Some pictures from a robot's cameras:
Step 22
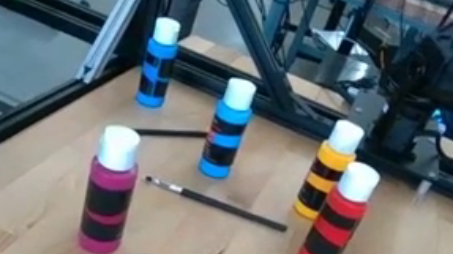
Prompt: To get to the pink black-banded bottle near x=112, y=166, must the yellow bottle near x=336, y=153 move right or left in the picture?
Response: left

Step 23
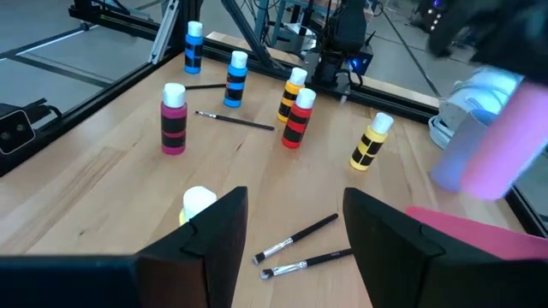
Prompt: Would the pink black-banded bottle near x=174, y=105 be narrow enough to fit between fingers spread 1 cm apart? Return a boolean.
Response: False

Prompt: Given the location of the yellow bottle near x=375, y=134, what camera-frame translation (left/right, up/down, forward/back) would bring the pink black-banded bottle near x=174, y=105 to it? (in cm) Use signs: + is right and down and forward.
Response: [+28.2, +3.1, +7.1]

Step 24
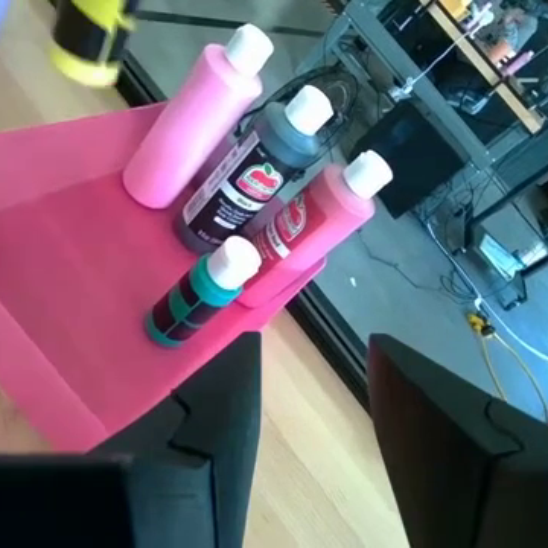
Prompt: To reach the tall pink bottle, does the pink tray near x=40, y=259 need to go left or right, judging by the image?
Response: right

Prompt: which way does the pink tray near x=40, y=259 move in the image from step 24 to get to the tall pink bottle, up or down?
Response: up

